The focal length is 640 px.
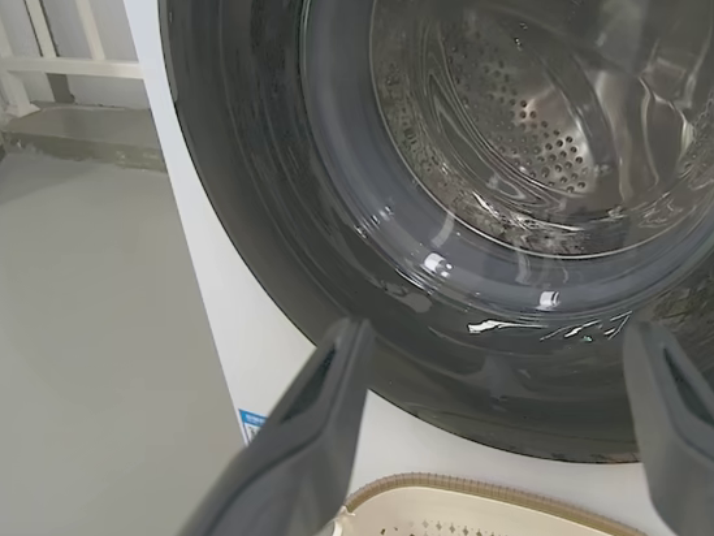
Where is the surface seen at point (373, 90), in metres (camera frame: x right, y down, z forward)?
(0.011, -0.123, 0.444)

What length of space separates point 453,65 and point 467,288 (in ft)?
0.527

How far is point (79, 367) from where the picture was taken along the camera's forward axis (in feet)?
3.201

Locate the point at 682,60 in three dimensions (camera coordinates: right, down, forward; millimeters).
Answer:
(178, -115, 323)

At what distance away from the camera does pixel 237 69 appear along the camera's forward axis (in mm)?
440

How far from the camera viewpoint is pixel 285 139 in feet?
1.507

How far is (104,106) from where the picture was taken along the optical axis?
6.022 ft

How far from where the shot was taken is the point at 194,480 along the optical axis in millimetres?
756

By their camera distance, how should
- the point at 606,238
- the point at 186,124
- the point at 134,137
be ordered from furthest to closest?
the point at 134,137
the point at 186,124
the point at 606,238

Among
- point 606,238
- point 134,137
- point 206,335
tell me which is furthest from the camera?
point 134,137

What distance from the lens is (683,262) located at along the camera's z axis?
0.361 m

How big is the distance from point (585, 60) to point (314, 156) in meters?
0.201

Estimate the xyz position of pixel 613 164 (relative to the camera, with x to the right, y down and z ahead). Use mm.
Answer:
(162, -65, 384)

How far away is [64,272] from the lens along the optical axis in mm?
1242

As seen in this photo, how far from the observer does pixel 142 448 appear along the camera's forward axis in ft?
2.686

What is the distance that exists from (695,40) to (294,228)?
0.968ft

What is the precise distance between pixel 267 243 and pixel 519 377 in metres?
0.208

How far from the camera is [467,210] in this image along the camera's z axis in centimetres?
45.9

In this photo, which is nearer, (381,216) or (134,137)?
(381,216)

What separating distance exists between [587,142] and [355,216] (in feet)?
0.579

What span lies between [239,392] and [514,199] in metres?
0.343

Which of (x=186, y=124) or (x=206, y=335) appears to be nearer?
(x=186, y=124)

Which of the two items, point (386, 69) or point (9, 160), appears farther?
point (9, 160)
